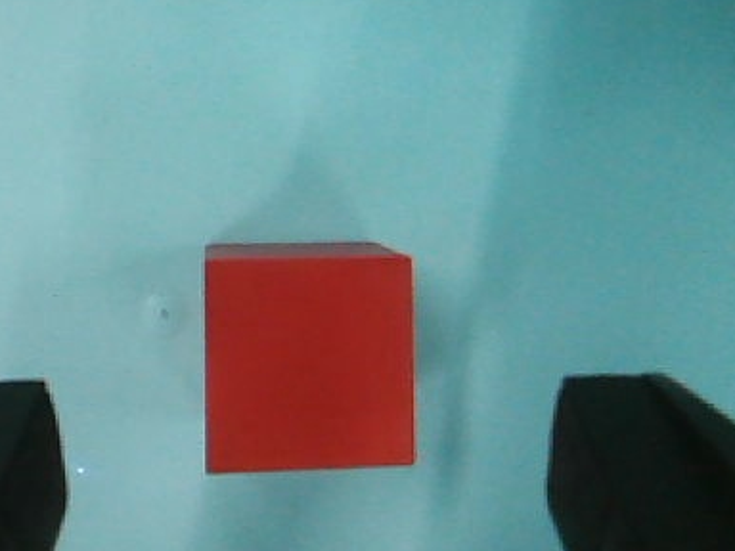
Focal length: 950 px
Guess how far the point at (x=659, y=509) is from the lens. The depth is 0.095 m.
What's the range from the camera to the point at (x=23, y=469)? Its depth is about 0.101 m.
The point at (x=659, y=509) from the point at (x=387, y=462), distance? ~0.072 m
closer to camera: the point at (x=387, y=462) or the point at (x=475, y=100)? The point at (x=387, y=462) is the nearer one.
